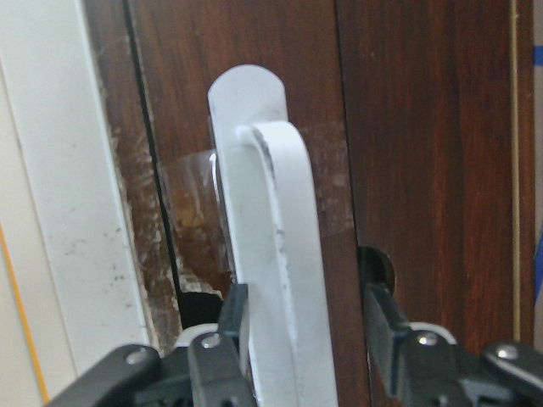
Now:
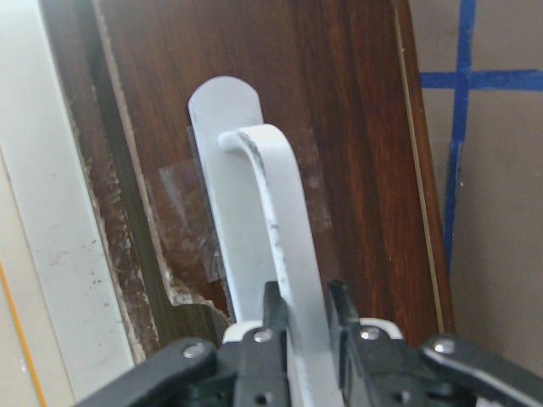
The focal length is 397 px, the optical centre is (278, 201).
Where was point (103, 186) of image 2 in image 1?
[132, 163]
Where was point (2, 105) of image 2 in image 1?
[15, 54]
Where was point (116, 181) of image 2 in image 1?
[149, 159]
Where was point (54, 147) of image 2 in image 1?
[76, 112]
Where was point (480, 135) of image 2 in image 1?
out of view
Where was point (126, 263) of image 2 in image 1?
[154, 260]
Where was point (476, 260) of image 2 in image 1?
out of view
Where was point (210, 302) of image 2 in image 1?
moved
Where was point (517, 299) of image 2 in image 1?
out of view
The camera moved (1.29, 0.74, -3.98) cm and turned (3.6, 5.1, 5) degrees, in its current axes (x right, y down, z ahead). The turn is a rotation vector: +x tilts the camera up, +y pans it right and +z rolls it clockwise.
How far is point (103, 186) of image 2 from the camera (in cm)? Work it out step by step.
Match in image 1: (132, 163)
Lens distortion: small
Without the rotation = (132, 163) rotated by (-3.6, -5.1, -5) degrees = (89, 202)
Shift in y = 202 - 186 = 16 px
Pixels from centre = 202 - 201 = 1 px
Depth = (focal length · move down - pixels from centre · move ahead) / shift = (397 · 0.74 - 1 · (-3.98)) / 16 = (293.78 - (-3.98)) / 16 = 297.76 / 16 = 18.6 cm
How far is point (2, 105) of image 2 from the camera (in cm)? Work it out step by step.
Match in image 1: (15, 54)
Lens distortion: small
Without the rotation = (15, 54) rotated by (-3.6, -5.1, -5) degrees = (-45, 99)
Shift in x = -45 - 2 = -47 px
Pixels from centre = -45 - 278 = -323 px
Depth = (focal length · move right - pixels from centre · move ahead) / shift = (397 · 1.29 - (-323) · (-3.98)) / (-47) = (512.13 - 1285.54) / (-47) = -773.41 / (-47) = 16.5 cm
